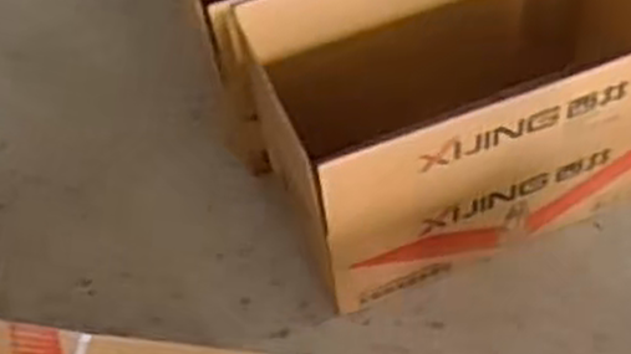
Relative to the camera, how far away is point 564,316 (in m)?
0.832

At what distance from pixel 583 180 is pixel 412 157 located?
0.186 meters

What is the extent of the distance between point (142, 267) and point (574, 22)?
0.463 meters

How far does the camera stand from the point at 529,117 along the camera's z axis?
745 millimetres

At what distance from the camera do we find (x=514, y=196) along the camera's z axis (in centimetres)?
81.9

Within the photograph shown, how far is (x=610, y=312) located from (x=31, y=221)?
0.540 meters

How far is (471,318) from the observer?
84.1 cm

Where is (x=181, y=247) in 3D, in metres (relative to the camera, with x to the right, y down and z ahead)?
(-0.122, 0.066, 0.935)

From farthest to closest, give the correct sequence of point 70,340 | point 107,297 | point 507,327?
point 107,297 → point 507,327 → point 70,340

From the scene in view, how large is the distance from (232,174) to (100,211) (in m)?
0.126

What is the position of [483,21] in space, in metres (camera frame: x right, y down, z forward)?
(0.158, -0.146, 0.930)

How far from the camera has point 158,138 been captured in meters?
0.999

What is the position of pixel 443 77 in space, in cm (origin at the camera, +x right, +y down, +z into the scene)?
(12.7, -9.8, 98.0)

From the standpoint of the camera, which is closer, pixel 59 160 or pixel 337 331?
pixel 337 331

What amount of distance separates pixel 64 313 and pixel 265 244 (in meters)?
0.188

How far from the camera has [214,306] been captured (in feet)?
2.947

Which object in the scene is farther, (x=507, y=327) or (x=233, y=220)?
(x=233, y=220)

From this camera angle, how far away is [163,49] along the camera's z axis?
1058mm

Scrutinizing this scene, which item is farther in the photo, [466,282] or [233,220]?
[233,220]

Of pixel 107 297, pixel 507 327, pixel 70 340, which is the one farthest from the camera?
pixel 107 297

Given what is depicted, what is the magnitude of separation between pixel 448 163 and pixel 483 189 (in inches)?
2.51

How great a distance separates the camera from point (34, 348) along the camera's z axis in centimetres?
73.6

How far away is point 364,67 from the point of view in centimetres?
94.8
